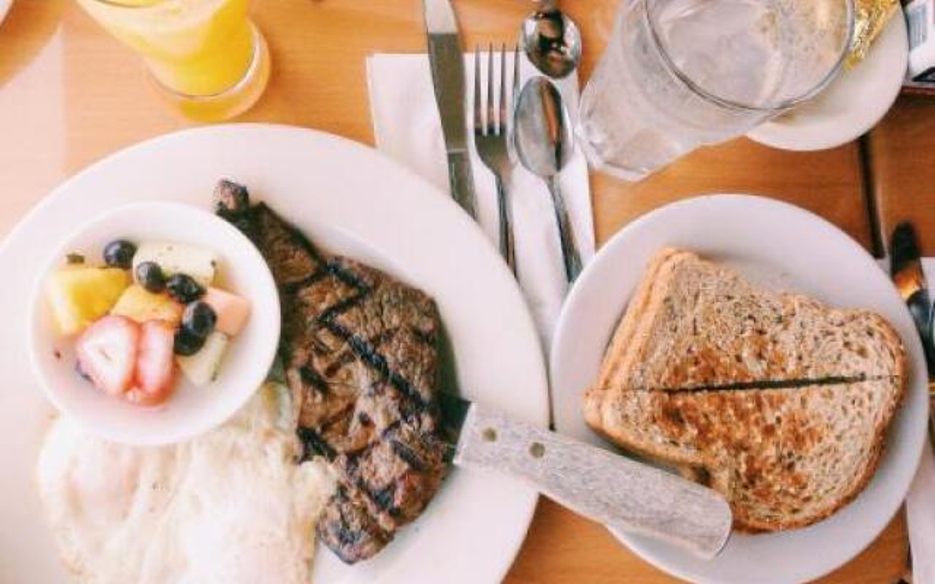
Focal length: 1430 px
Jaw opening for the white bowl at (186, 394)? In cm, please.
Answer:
10.1 cm
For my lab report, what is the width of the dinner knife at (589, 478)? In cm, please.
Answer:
2.7 cm
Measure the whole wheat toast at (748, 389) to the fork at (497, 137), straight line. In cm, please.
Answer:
15.7 cm
